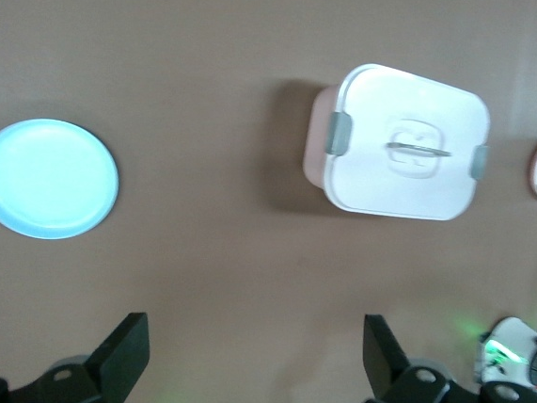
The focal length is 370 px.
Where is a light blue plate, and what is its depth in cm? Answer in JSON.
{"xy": [46, 174], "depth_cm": 56.5}
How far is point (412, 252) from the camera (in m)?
0.873
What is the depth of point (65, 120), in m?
0.563
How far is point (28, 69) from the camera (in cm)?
53.4
